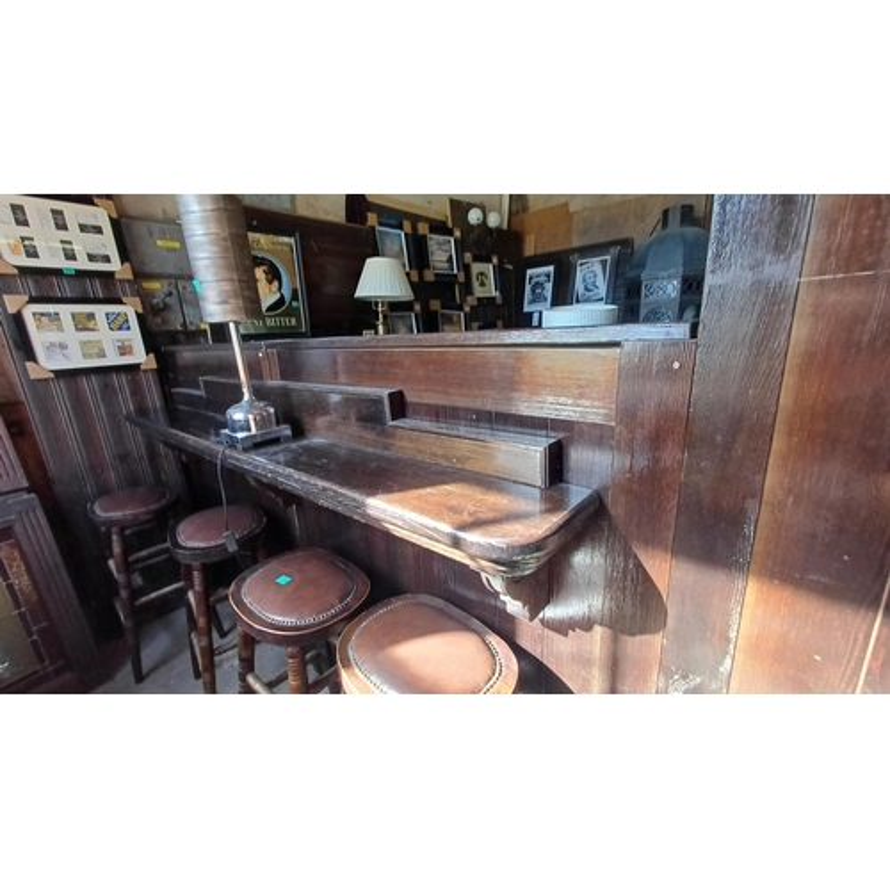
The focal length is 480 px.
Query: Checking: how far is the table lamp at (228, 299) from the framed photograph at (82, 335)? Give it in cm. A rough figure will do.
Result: Approximately 85 cm.
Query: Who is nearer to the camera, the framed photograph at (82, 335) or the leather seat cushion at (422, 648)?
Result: The leather seat cushion.
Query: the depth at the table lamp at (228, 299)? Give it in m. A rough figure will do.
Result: Approximately 1.11 m.
